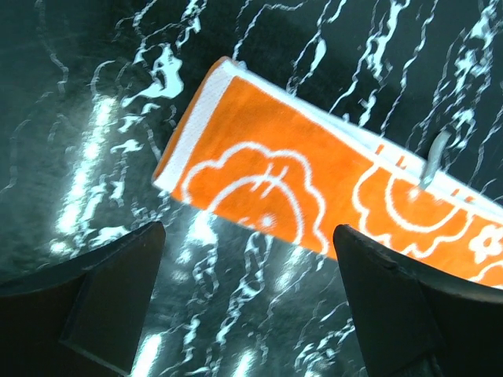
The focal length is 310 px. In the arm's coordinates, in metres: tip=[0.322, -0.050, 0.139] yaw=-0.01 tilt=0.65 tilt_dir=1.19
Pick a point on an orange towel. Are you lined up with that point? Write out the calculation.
Orange towel: pixel (257, 157)
Spot straight below the gripper: (212, 177)
Error right in the image: about 0.039 m
Error up in the image: about 0.016 m
Image right, in the arm's axes = (cos(yaw), sin(yaw)) = (cos(-0.01), sin(-0.01)) = (1.000, -0.010)
Image up, in the arm's axes = (-sin(yaw), cos(yaw)) = (0.010, 1.000)
Move = error right * image right + error up * image up = 0.039 * (1.000, -0.010) + 0.016 * (0.010, 1.000) = (0.039, 0.016) m
New position = tip + move = (0.322, -0.050) + (0.039, 0.016) = (0.361, -0.034) m
Distance to move = sqrt(0.039^2 + 0.016^2) = 0.042 m
Lined up (within 0.02 m)? 0.042 >= 0.02, so no
